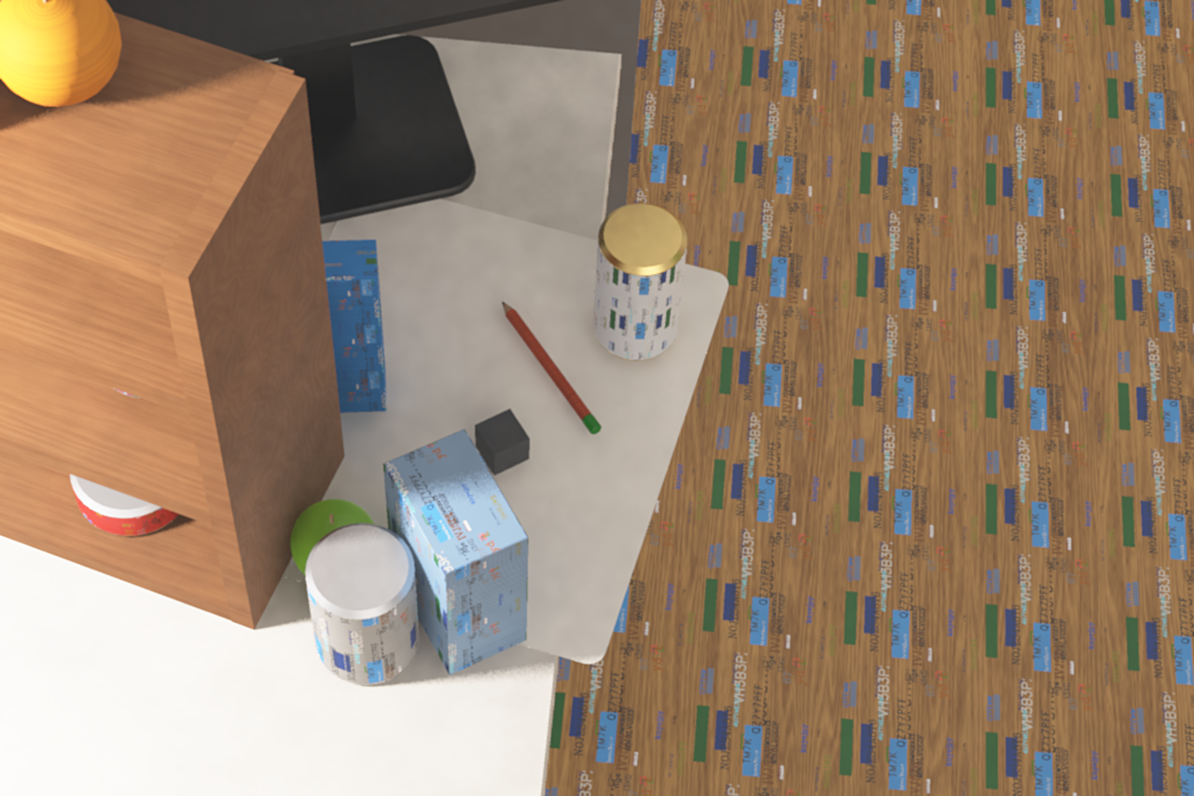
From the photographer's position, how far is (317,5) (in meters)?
1.846

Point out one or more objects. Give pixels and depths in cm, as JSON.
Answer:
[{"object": "can", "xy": [363, 603], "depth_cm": 163.8}, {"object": "box", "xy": [460, 550], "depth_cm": 161.4}]

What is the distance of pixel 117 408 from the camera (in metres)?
1.658

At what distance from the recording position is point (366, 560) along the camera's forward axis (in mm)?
1655

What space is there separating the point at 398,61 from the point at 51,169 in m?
0.643

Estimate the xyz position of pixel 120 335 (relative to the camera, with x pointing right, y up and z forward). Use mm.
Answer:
(-298, 39, 1523)

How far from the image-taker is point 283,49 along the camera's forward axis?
1.878m

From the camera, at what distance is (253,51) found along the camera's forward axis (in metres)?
1.869

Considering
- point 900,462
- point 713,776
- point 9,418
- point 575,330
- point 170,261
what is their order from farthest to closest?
point 900,462 → point 713,776 → point 575,330 → point 9,418 → point 170,261

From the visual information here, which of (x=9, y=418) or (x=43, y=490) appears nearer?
(x=9, y=418)

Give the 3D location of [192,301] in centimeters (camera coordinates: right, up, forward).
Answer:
(-23.2, 5.5, 139.7)

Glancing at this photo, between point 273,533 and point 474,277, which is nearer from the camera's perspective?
point 273,533

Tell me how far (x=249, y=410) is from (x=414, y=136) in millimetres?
476

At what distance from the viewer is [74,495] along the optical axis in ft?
5.842

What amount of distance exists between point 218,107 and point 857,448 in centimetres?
162.4

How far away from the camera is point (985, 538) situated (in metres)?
2.896

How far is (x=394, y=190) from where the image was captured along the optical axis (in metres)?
1.951

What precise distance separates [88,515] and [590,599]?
368 mm
